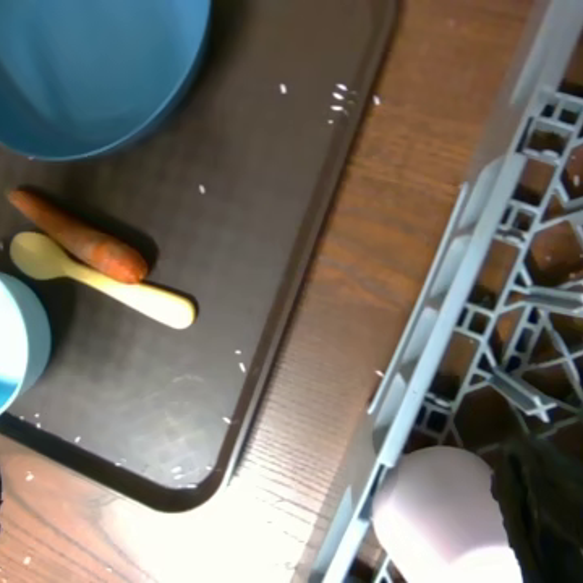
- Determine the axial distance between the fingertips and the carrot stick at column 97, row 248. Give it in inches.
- Around 10.7 in
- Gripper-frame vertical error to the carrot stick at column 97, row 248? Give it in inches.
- Down 2.2 in
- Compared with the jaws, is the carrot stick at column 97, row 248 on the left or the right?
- Left
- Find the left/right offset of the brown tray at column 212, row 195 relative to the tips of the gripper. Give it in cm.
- Left 1.9 cm
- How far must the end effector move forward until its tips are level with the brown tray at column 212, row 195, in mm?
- Around 292 mm
